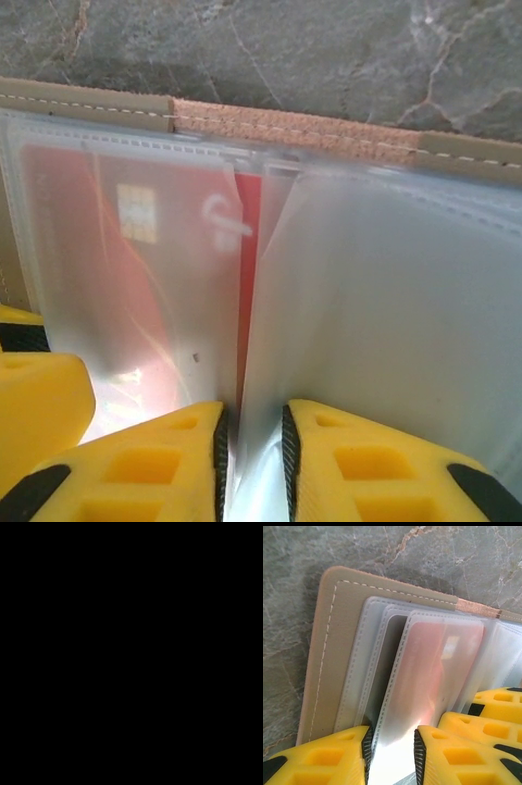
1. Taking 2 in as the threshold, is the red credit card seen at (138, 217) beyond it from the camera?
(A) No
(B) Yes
B
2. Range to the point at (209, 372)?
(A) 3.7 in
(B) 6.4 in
A
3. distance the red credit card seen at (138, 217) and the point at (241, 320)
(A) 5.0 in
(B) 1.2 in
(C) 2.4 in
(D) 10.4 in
B
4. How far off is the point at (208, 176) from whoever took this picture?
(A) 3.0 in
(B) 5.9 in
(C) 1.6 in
A
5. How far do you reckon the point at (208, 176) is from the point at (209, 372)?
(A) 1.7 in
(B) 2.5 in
A
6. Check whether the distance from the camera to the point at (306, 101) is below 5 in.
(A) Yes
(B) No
A
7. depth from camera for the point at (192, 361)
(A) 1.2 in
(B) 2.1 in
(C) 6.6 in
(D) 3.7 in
D
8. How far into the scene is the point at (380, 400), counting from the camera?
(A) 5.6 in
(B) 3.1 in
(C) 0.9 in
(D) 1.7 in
B
